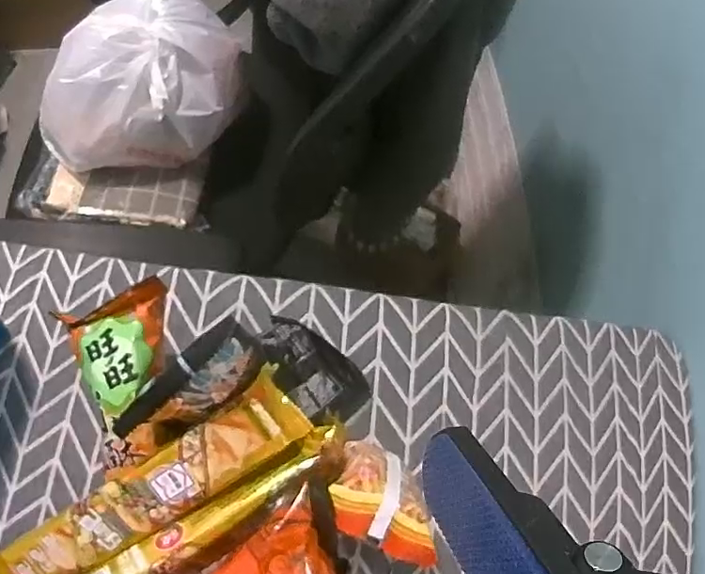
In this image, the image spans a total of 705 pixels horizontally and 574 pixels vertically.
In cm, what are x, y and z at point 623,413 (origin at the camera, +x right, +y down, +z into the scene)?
(24.9, 10.9, 47.2)

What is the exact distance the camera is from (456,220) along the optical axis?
1194 millimetres

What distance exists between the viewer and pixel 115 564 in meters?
0.297

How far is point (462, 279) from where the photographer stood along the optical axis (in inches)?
46.78

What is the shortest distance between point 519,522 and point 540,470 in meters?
0.389

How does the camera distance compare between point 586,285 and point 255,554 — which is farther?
point 586,285

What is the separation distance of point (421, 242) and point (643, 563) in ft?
2.673

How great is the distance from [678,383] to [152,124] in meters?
0.653

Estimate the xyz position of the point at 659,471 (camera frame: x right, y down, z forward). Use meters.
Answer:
(0.287, 0.159, 0.454)

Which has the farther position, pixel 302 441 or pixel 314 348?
pixel 314 348

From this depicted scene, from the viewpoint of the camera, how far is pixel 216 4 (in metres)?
1.661

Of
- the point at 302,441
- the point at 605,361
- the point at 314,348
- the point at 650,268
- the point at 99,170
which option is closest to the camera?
the point at 302,441

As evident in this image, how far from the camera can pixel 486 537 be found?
9.2cm

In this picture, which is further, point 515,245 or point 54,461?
point 515,245

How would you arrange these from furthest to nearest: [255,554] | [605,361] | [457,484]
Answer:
1. [605,361]
2. [255,554]
3. [457,484]

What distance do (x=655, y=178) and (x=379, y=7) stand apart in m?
0.355

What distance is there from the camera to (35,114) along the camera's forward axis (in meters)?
1.368

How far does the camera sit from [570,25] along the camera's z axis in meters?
0.762

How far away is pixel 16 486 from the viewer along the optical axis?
1.153 feet

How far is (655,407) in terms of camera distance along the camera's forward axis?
1.576 feet

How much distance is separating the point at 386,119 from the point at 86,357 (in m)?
0.399

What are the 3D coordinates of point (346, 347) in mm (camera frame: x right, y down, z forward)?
(-4, 47, 453)

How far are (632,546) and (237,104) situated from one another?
0.683m
